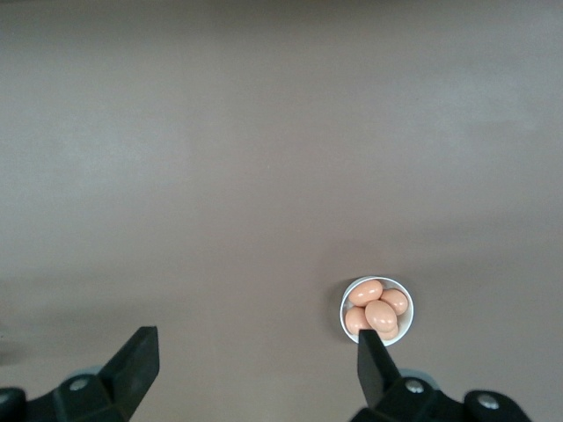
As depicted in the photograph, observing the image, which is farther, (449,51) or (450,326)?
(450,326)

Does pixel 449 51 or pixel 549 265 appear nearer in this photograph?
pixel 449 51

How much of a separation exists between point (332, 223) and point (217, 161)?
8.54 inches

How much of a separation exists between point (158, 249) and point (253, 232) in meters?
0.163

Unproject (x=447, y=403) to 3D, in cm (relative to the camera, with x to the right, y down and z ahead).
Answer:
(5.0, 5.9, 10.3)

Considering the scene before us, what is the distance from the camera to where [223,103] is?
548 mm

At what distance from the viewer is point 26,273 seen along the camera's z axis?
57.5 cm

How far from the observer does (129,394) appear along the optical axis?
0.121 meters

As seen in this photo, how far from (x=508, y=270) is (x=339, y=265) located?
0.295 meters

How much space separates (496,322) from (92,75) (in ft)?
2.617

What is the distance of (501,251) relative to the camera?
0.579m

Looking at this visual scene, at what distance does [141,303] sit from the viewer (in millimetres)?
582

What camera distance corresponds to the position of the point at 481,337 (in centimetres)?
59.5

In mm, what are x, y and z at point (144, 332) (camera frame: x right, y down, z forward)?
(-58, 50, 140)

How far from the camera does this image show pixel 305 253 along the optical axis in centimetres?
57.6

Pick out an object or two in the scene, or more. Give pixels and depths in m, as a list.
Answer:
- bowl (344,308): 0.574 m

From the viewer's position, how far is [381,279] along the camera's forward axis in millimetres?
566
